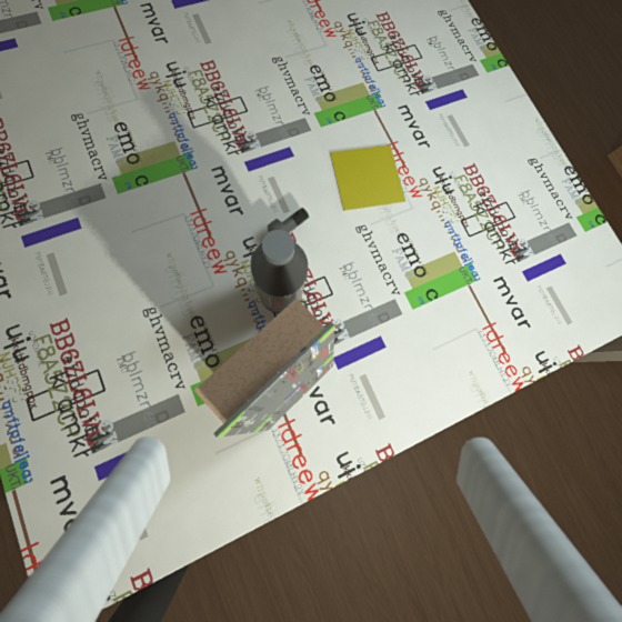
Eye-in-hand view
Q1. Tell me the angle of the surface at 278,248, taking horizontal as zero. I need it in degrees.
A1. 0 deg

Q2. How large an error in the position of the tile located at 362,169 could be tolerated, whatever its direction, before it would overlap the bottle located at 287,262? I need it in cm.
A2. 13.6 centimetres

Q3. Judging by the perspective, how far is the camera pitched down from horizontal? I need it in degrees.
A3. 78 deg

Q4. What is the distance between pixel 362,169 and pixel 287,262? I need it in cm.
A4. 30.2 centimetres

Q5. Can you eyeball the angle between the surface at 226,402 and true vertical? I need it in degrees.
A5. 90 deg

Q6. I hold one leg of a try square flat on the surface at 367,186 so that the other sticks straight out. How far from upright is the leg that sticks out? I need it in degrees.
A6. 0 deg

